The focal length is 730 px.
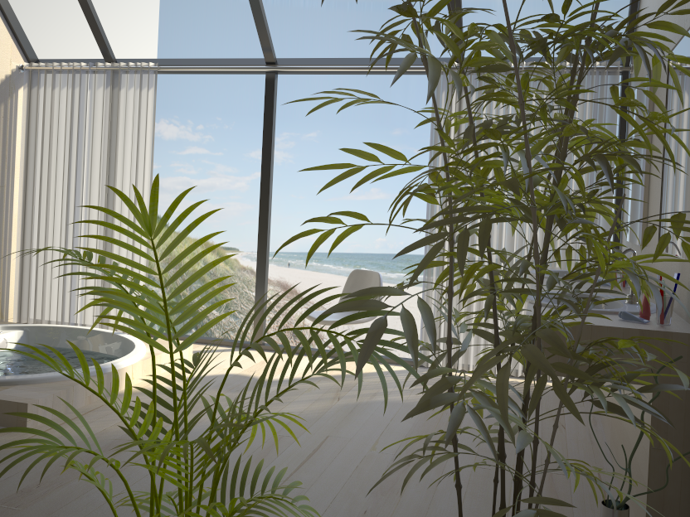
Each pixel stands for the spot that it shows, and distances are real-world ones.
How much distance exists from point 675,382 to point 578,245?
2.50 meters

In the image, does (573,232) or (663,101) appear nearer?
(663,101)

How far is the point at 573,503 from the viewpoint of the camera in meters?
2.92

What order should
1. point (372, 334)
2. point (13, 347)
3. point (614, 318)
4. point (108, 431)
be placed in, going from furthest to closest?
point (13, 347), point (108, 431), point (614, 318), point (372, 334)

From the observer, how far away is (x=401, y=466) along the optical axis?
136 cm

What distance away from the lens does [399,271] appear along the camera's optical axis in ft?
51.1

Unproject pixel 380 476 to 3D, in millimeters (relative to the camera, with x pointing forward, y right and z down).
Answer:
(3098, 145, 898)

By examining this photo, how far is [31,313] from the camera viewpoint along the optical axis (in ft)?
19.2

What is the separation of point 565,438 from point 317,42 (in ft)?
42.3

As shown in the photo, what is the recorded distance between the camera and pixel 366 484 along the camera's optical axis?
9.88ft

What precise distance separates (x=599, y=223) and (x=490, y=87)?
371cm

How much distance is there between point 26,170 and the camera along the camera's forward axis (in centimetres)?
577

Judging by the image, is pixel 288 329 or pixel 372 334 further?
pixel 288 329

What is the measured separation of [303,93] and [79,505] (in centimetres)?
1340

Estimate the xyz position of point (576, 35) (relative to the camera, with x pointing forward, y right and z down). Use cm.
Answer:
(111, 36, -34)

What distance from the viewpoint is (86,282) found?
569 centimetres

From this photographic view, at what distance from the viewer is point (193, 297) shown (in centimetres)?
141

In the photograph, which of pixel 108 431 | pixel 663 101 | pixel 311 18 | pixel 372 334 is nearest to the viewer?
pixel 372 334

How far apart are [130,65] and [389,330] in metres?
4.71

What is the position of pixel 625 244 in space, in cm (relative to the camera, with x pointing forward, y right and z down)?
(451, 172, -9)

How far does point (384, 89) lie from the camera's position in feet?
50.3

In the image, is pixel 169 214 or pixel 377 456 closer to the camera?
pixel 169 214

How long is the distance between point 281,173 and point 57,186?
9.83 metres
